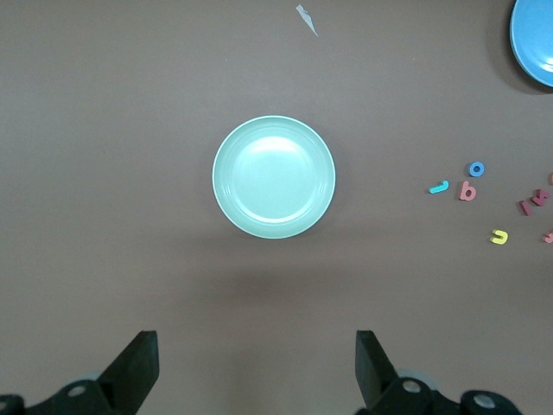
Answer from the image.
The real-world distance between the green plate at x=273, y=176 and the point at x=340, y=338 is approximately 320 millimeters.
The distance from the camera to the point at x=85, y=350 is 610 millimeters.
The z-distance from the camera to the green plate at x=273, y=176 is 557 millimeters.
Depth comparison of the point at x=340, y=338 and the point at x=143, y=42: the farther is the point at x=340, y=338.
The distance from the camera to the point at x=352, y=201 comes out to 571 millimeters.
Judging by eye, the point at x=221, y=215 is 572 millimeters from the camera.
